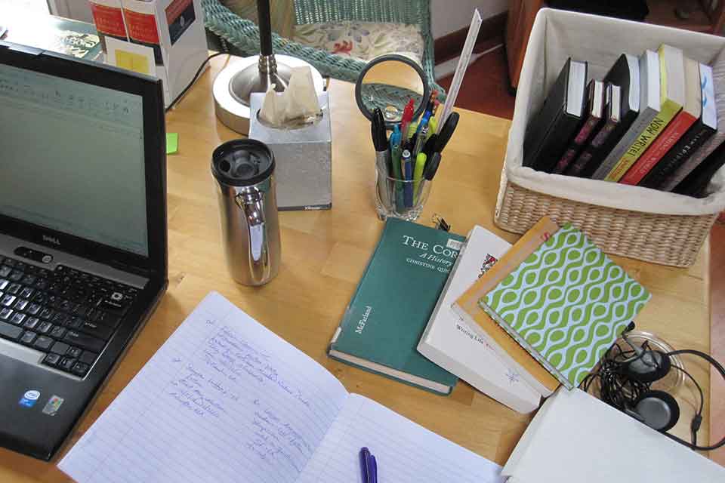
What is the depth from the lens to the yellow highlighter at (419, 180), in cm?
80.6
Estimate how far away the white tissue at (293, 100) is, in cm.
80.5
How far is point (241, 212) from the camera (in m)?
0.721
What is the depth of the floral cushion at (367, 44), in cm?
172.1
